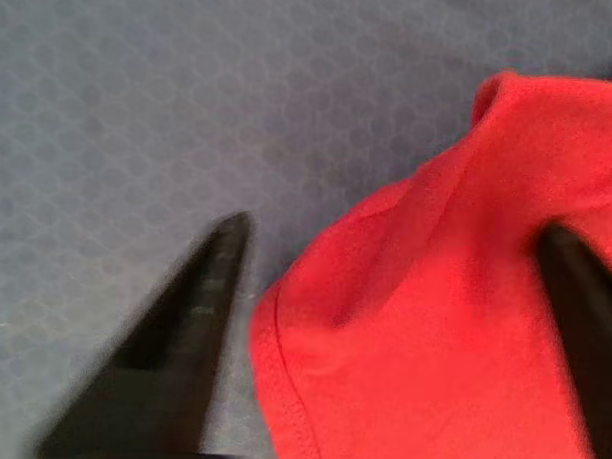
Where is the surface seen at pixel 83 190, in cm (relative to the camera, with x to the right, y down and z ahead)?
(-6.6, -1.1, 15.1)

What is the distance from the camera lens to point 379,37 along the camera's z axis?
14.0 centimetres

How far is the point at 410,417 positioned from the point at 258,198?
81 mm

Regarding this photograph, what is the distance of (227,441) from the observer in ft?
0.539

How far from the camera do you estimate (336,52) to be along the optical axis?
14.1 centimetres

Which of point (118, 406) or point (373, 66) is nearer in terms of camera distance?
point (118, 406)

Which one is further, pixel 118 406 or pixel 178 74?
pixel 178 74

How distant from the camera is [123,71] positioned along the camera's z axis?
0.477 feet

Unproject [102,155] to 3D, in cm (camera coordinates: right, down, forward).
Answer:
(-5.9, -2.2, 14.9)

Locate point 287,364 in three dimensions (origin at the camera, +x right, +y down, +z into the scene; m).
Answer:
(-0.005, 0.041, 0.145)

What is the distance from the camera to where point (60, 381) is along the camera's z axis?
16.4 cm

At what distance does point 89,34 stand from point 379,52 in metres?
0.083

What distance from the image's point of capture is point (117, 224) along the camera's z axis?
0.151m

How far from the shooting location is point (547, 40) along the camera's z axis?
14.1cm

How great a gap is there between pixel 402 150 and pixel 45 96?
0.346ft

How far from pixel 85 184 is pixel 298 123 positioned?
2.60 inches

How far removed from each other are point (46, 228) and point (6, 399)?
0.209ft

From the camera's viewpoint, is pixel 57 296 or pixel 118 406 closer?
pixel 118 406

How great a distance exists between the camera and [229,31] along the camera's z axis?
0.142 meters

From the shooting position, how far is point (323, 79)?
142 mm

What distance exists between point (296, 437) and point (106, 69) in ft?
0.414
